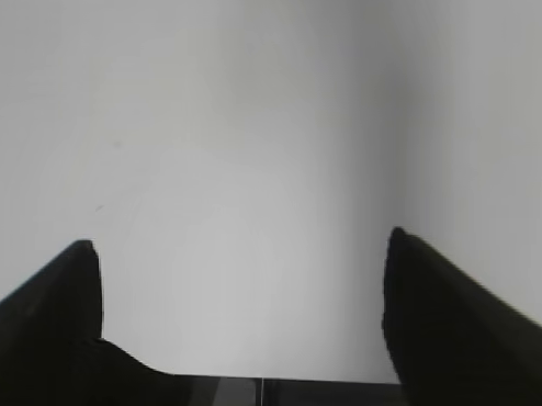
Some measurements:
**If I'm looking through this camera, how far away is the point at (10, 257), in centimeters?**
37.4 centimetres.

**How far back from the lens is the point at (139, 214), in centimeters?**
Roughly 36.9 centimetres.

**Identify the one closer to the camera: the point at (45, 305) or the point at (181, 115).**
Going with the point at (45, 305).

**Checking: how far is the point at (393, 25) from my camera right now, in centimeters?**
The point at (393, 25) sits about 35.2 centimetres away.

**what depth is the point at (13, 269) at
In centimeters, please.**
It's about 37.4 centimetres away.

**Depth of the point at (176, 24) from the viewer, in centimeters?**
About 35.6 centimetres from the camera.

